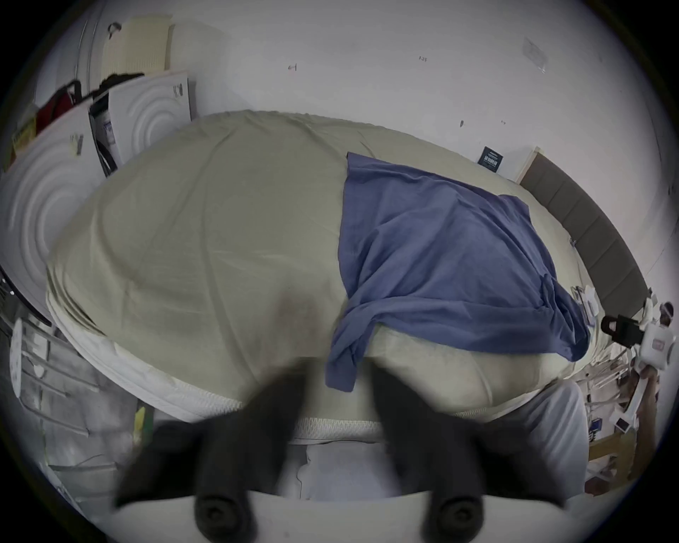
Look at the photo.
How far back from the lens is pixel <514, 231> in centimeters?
37.3
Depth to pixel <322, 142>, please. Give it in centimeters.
47.3
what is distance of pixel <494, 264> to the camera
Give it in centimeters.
29.2
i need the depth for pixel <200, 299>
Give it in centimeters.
17.6
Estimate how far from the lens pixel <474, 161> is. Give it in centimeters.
98.2
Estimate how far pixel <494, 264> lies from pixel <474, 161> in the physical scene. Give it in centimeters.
115.0
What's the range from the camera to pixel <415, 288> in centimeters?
23.5
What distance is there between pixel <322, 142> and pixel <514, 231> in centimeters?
55.7
